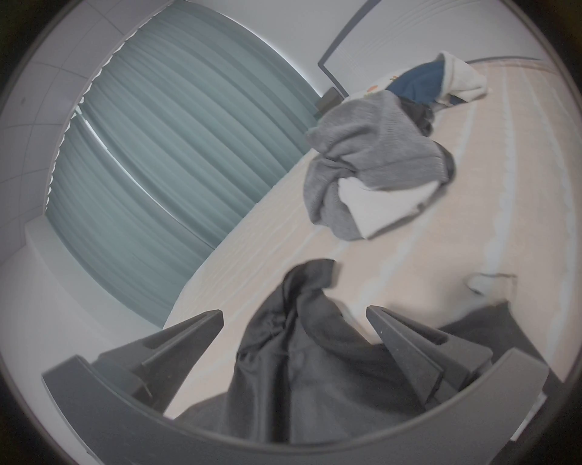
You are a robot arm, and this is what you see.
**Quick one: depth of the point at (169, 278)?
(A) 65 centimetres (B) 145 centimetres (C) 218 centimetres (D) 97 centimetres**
B

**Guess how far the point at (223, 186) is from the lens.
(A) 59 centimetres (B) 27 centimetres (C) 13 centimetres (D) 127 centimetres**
D

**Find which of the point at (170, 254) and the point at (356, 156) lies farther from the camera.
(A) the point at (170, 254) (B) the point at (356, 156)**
A

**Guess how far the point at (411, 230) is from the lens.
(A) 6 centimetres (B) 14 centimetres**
B

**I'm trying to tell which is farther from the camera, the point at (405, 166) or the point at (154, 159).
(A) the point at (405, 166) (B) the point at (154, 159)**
B

